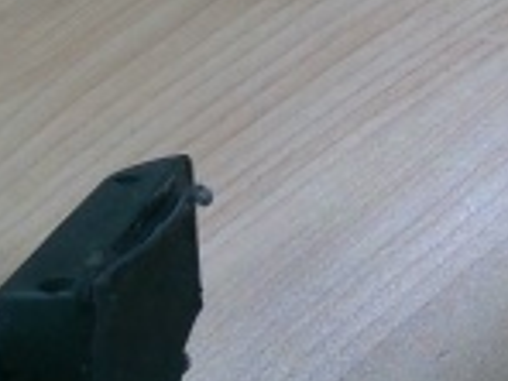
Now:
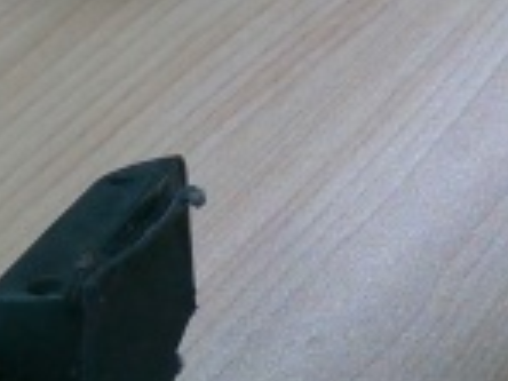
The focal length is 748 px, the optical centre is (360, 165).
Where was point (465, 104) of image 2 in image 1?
out of view
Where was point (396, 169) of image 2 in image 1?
out of view
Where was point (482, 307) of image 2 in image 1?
out of view
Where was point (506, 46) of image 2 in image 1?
out of view
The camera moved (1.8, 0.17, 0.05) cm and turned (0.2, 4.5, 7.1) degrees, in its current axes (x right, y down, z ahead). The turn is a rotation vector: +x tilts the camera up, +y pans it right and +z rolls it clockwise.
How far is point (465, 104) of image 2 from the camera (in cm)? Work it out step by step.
Same point in image 1: out of view, so can't triangulate
Estimated depth ≈ 17.1 cm
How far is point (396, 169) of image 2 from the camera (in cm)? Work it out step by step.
Same point in image 1: out of view, so can't triangulate
Estimated depth ≈ 16.3 cm
